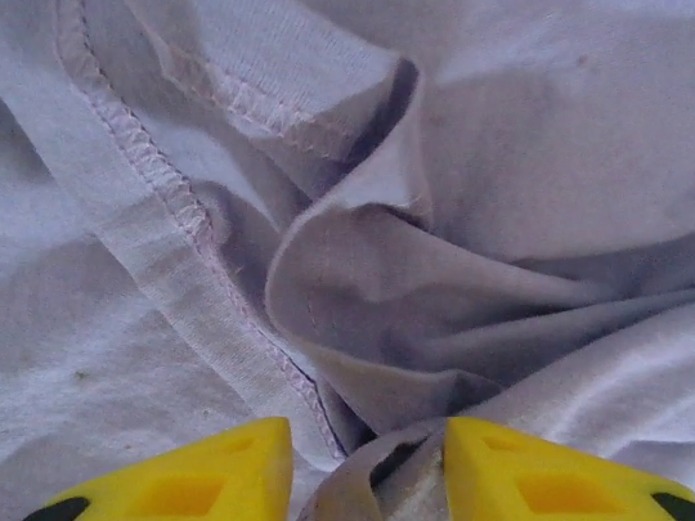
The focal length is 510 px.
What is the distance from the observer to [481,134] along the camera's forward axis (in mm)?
114

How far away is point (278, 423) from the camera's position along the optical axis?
86 millimetres

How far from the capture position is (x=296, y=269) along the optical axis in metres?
0.110

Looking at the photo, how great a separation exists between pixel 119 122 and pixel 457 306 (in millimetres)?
83

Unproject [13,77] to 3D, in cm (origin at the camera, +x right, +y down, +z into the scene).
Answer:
(-6.4, -3.5, 9.8)

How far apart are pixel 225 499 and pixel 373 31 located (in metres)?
0.091

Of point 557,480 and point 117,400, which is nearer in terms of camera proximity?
point 557,480

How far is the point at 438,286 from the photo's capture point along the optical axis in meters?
0.115

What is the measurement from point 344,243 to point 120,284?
0.051m

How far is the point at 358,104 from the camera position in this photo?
105mm

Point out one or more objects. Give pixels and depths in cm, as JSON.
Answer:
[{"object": "t-shirt", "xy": [539, 135], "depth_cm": 11.5}]

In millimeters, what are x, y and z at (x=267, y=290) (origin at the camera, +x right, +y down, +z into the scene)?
(-17, 6, 110)

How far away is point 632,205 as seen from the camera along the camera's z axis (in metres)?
0.122

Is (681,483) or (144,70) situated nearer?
(144,70)

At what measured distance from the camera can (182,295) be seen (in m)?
0.117

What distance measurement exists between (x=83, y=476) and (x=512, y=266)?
0.384ft

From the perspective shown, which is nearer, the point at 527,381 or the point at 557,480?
the point at 557,480

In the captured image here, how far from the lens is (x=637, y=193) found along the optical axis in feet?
0.397
